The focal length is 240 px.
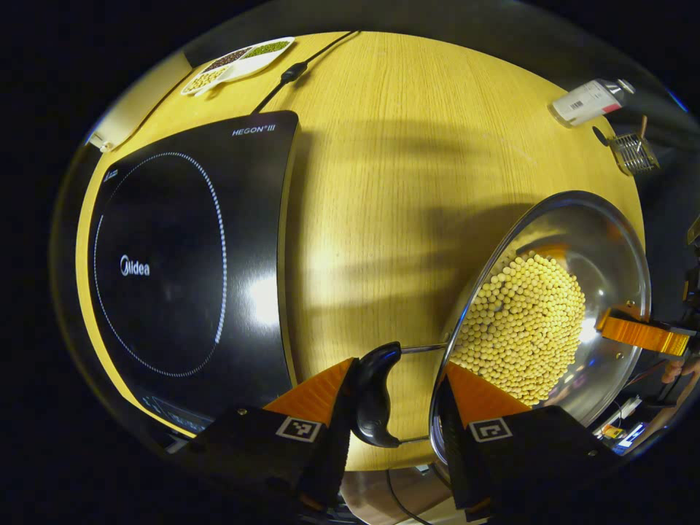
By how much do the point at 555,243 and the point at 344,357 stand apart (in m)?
0.22

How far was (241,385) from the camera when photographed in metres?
0.13

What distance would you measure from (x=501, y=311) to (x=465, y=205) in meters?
0.11

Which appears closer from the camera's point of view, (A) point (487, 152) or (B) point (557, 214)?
(B) point (557, 214)

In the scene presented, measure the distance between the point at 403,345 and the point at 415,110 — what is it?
0.842ft

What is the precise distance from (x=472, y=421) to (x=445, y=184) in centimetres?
19.6

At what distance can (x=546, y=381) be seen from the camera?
150mm

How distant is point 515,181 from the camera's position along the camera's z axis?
182mm

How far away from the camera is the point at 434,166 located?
0.18 m

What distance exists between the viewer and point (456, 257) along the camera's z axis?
18.1 cm

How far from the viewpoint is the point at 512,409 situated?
60 mm

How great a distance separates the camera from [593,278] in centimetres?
14.3

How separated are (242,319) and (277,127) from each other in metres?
0.15

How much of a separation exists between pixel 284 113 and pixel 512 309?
0.26 meters

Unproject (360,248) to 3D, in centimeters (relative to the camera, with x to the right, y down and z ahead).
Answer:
(0.8, -1.3, 18.2)

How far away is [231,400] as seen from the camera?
0.433 feet

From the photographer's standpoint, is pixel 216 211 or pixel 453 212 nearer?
pixel 216 211

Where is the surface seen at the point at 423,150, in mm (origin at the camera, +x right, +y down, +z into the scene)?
(62, -117, 183)

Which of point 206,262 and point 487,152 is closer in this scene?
point 206,262

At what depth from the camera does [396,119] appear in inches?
7.24

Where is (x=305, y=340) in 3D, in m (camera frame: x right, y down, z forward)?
(-0.039, 0.072, 0.180)
